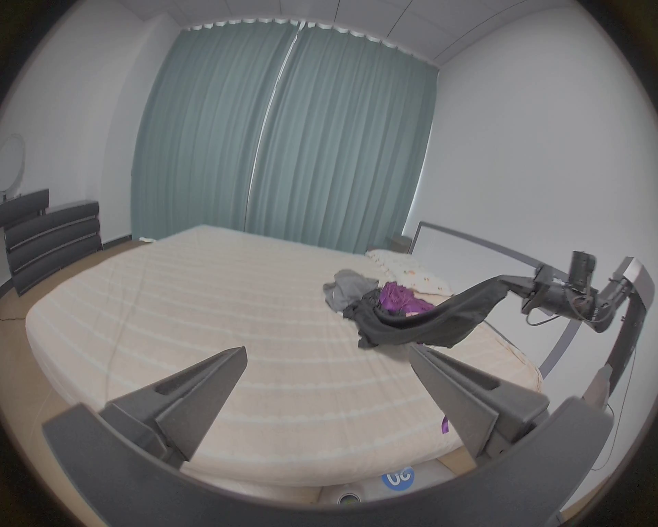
Query: How much distance separates the camera from pixel (248, 192)? Roughly is fine.
Result: about 5 ft
Query: How much distance separates the camera from pixel (252, 128)? Roughly is fine.
Result: about 5 ft
Query: How much distance separates the camera from pixel (349, 105)? Roughly is fine.
Result: about 5 ft
